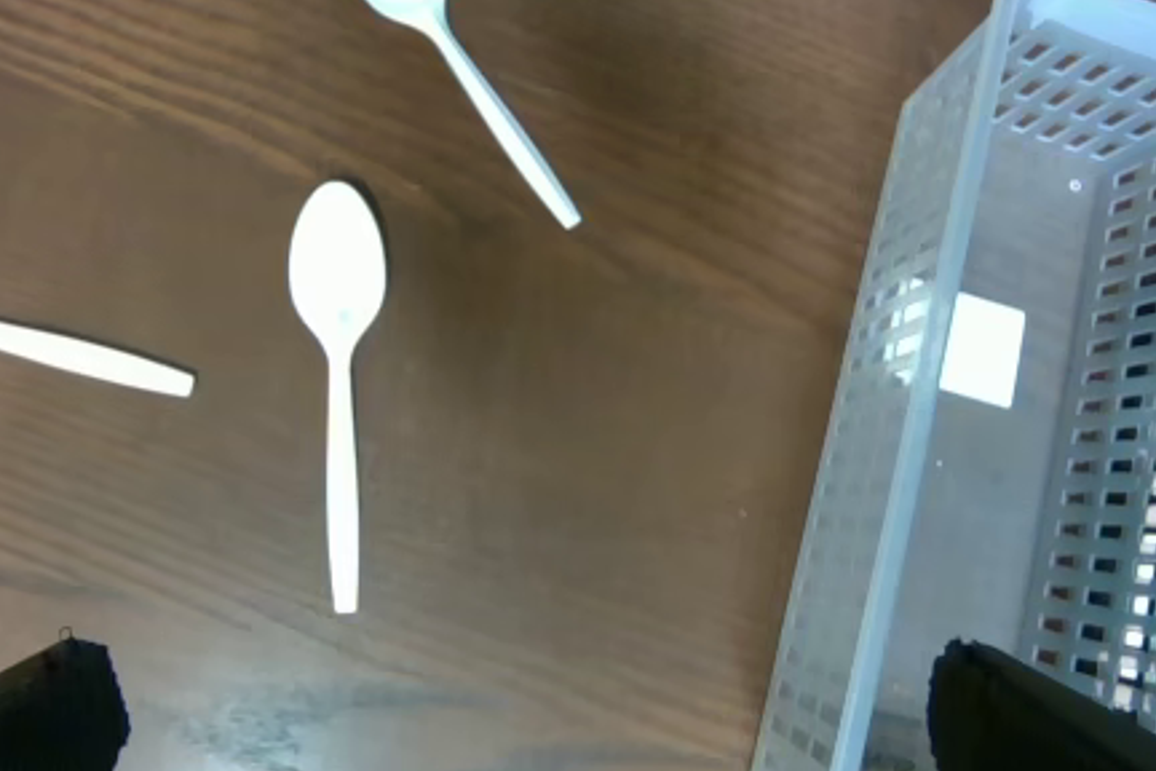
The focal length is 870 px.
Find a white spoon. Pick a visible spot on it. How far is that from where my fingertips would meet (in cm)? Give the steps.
Where the fingertips would meet: pixel (506, 692), depth ≈ 9.5 cm
White spoon: pixel (338, 277), depth ≈ 35.0 cm
Forward = object depth - fingertip depth = 35.0 - 9.5 = 25.5 cm
Right of the fingertips ≈ -7.0 cm
Down from the fingertips ≈ -7.7 cm
Distance = √(forward² + right² + down²) = √(25.5² + (-7.0)² + (-7.7)²) = 27.5 cm
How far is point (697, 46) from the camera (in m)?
0.389
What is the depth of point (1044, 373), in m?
0.385
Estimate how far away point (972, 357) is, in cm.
38.2
